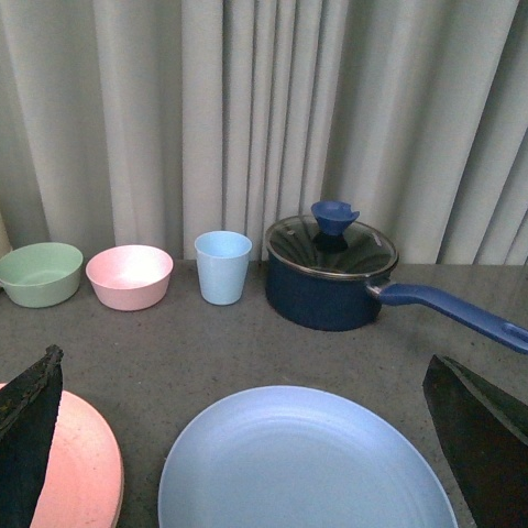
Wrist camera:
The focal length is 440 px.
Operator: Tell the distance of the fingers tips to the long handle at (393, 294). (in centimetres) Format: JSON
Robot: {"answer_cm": 44.9}
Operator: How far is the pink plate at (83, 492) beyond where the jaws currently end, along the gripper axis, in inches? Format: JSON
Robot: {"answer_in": 5.4}
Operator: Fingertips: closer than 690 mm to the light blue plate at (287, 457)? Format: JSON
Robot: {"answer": true}
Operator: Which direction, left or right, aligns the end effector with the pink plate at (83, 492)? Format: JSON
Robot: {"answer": "left"}
